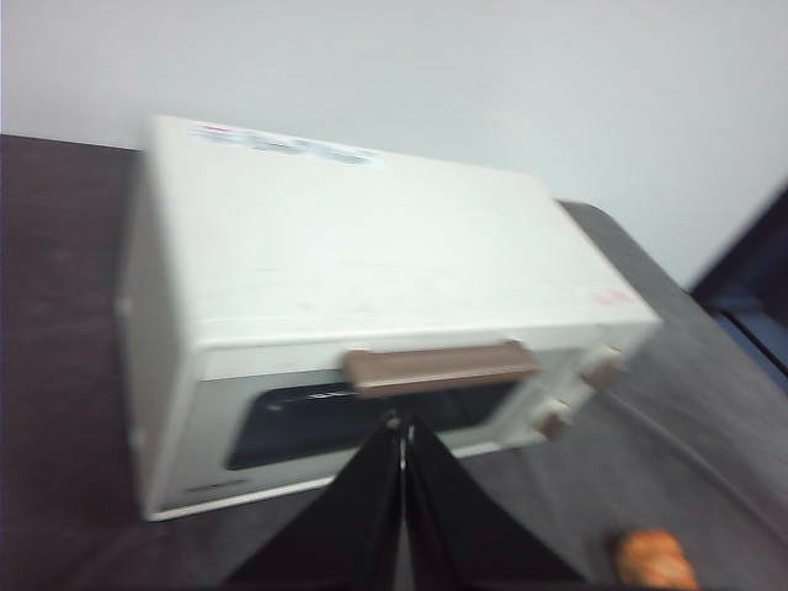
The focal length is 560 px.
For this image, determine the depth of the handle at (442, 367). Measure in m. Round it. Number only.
0.33
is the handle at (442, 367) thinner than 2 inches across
yep
